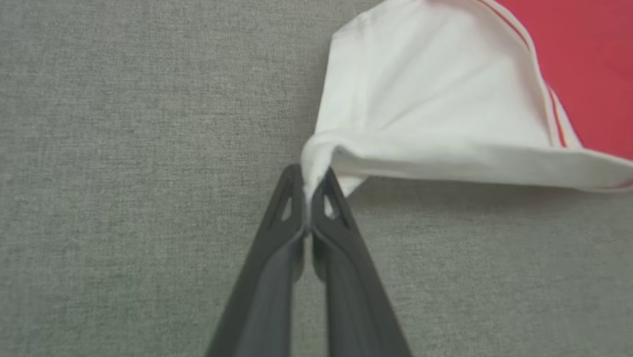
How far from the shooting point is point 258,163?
14.4cm

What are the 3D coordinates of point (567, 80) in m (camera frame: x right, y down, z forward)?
(0.144, -0.056, 0.204)

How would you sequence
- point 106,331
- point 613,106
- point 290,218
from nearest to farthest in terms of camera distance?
point 290,218, point 106,331, point 613,106

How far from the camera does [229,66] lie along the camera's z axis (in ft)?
0.506

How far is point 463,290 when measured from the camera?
0.153 meters

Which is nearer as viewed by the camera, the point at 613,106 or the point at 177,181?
the point at 177,181

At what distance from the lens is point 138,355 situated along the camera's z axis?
0.118 m

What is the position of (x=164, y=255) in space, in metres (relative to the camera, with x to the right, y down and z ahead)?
(-0.055, 0.028, 0.127)

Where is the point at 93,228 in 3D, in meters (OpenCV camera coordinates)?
(-0.080, 0.018, 0.123)

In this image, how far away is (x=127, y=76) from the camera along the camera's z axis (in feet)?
0.464

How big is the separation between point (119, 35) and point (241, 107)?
0.064m

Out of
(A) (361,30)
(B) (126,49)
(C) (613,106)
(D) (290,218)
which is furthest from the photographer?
(C) (613,106)

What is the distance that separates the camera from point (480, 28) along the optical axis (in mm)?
185

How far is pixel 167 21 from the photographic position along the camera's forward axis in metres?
0.155

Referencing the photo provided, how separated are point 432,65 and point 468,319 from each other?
112 millimetres

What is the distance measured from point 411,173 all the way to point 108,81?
0.428ft

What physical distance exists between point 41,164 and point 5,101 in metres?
0.032

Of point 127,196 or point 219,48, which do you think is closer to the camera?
point 127,196

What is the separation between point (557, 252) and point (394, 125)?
99mm

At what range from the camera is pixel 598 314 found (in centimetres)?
16.7

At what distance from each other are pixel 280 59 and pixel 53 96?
0.096m

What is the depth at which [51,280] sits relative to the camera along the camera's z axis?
0.380ft

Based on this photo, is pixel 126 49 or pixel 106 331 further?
pixel 126 49
